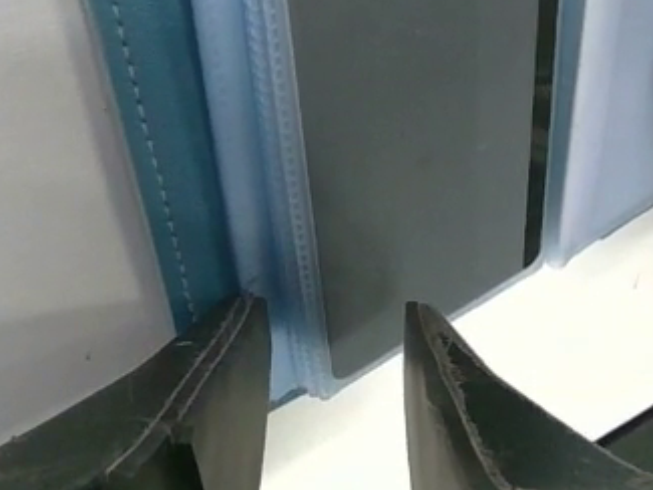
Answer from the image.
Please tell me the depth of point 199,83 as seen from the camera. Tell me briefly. Point 199,83 has a depth from the camera of 128 mm.
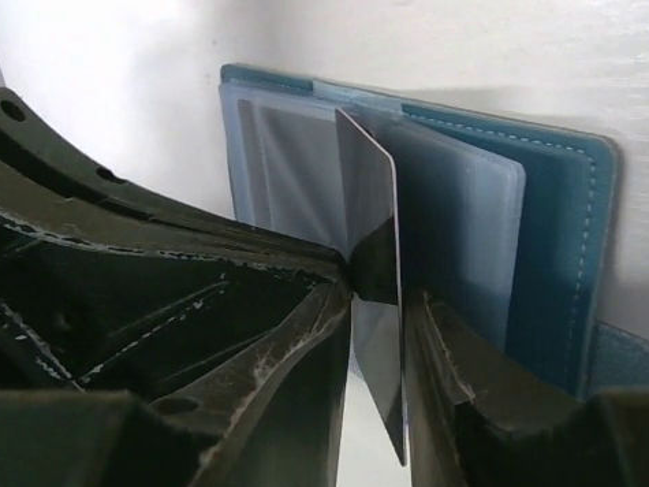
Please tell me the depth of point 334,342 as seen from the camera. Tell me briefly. Point 334,342 has a depth from the camera of 114 mm.
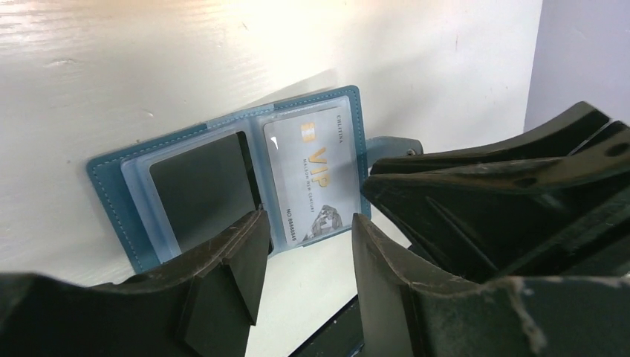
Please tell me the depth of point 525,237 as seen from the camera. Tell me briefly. Point 525,237 has a depth from the camera of 152 mm.
